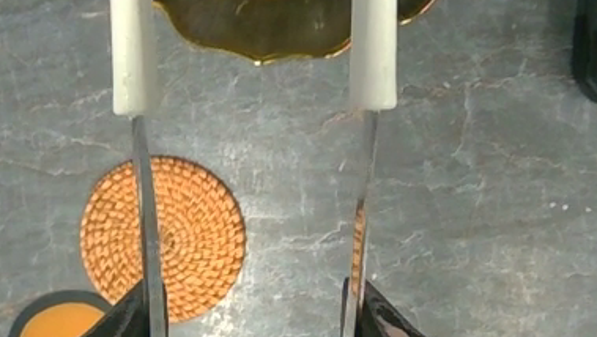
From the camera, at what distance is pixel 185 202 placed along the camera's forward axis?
42.5 cm

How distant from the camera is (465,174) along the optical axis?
420mm

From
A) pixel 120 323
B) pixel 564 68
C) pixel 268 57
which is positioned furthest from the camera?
pixel 564 68

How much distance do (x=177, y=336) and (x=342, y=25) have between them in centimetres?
22.0

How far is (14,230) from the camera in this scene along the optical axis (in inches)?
17.20

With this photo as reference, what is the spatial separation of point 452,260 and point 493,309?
4.0 cm

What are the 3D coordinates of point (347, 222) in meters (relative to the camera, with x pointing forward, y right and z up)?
(0.425, 0.030, -0.034)

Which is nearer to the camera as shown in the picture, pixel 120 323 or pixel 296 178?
pixel 120 323

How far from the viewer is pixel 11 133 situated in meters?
0.433

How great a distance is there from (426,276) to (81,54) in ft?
0.844

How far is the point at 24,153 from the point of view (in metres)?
0.433

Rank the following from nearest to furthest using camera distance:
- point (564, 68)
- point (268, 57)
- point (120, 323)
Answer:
point (120, 323)
point (268, 57)
point (564, 68)

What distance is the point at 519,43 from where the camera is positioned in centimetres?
41.4

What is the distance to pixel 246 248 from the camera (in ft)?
1.410

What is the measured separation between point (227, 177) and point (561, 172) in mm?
202

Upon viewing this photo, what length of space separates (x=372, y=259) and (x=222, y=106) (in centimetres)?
13.3

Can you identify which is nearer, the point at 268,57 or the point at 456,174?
the point at 268,57

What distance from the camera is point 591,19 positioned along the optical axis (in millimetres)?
378

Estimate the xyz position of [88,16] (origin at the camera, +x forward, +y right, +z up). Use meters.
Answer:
(0.426, -0.132, 0.095)

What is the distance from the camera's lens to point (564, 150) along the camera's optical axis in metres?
0.416

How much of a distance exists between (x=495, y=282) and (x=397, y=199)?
79 millimetres

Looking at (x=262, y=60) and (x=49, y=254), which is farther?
(x=49, y=254)

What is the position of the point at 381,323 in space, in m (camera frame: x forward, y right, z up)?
(0.110, 0.013, -0.025)
